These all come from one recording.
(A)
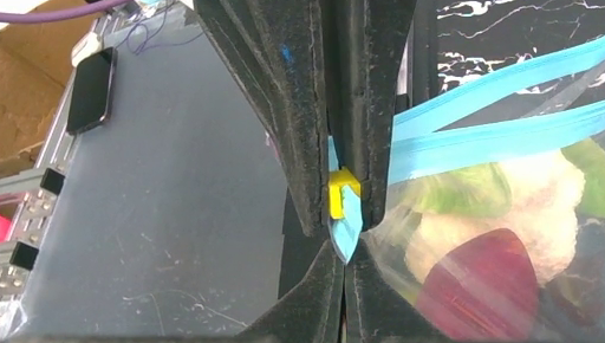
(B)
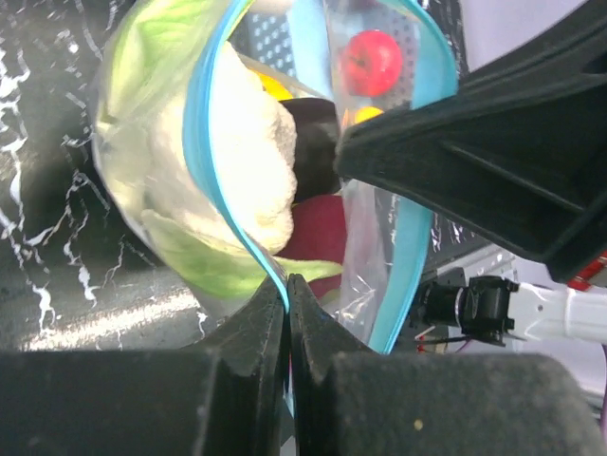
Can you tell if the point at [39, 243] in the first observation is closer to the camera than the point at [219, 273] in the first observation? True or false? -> False.
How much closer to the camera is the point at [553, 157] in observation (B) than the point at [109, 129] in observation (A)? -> 614 millimetres.
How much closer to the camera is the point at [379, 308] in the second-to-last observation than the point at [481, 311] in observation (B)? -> 447 millimetres.
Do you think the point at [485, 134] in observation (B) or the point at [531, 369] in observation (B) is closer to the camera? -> The point at [531, 369] in observation (B).
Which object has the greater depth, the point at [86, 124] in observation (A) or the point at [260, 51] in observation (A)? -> The point at [86, 124] in observation (A).
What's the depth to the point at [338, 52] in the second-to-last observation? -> 117 millimetres.
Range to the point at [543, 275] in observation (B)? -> 797 millimetres.
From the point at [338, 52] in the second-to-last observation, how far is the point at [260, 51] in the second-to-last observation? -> 21 millimetres.
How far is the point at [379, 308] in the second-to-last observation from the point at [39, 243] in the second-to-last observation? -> 714 millimetres.
